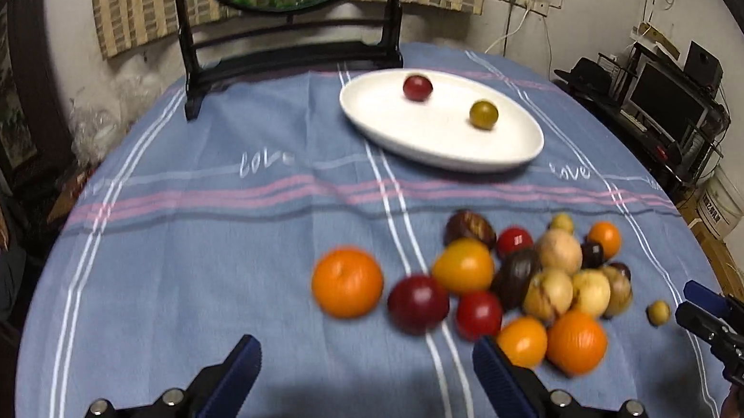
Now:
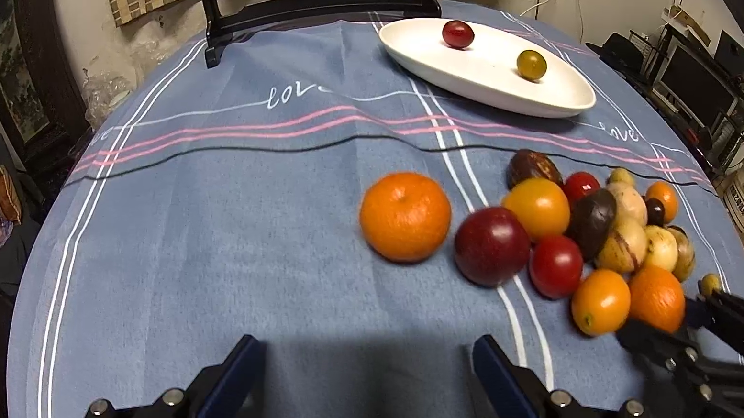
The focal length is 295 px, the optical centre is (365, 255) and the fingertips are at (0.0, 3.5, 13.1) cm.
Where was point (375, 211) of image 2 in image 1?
[322, 282]
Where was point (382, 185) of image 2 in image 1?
[326, 260]
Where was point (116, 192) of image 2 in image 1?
[112, 247]
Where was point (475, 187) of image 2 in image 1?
[414, 248]
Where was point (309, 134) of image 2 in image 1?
[274, 204]
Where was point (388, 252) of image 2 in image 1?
[334, 312]
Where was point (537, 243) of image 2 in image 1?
[462, 297]
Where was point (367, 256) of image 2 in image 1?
[318, 314]
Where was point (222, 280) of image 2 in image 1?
[207, 332]
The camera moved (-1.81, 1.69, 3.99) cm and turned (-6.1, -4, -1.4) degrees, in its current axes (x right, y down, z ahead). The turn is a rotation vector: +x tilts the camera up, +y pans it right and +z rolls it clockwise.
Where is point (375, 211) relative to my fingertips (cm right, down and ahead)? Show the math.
In image 1: (322, 282)
Lens distortion: small
With the camera's turn undone = (322, 282) rotated by (6.1, 4, 1.4) degrees = (343, 250)
Disparity in y = 250 - 211 = 39 px
Pixels from centre = 250 - 255 = -5 px
Depth = (focal length * move down - pixels from centre * move ahead) / disparity = (295 * 1.69 - (-5) * 3.99) / 39 = (498.55 - (-19.95)) / 39 = 518.5 / 39 = 13.3 cm
Right of the camera = (x - centre x) * depth / focal length = (375 - 365) * 13.3 / 295 = 0.5 cm
Down from the camera = (y - centre y) * depth / focal length = (211 - 255) * 13.3 / 295 = -2.0 cm
From the fingertips = (right, down, depth) - fingertips = (0.5, -2.0, 13.3) - (0.0, 3.5, 13.1) = (0.5, -5.5, 0.2) cm
If I closed now, would that point be between the fingertips? no
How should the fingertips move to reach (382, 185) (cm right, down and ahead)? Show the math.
In image 1: (326, 260)
Lens distortion: small
With the camera's turn undone = (326, 260) rotated by (6.1, 4, 1.4) degrees = (347, 228)
Disparity in y = 228 - 185 = 43 px
Pixels from centre = 228 - 255 = -27 px
Depth = (focal length * move down - pixels from centre * move ahead) / disparity = (295 * 1.69 - (-27) * 3.99) / 43 = (498.55 - (-107.73)) / 43 = 606.28 / 43 = 14.1 cm
Right of the camera = (x - centre x) * depth / focal length = (382 - 365) * 14.1 / 295 = 0.8 cm
Down from the camera = (y - centre y) * depth / focal length = (185 - 255) * 14.1 / 295 = -3.3 cm
From the fingertips = (right, down, depth) - fingertips = (0.8, -3.3, 14.1) - (0.0, 3.5, 13.1) = (0.8, -6.8, 1.0) cm
If I closed now, would that point be between the fingertips? no
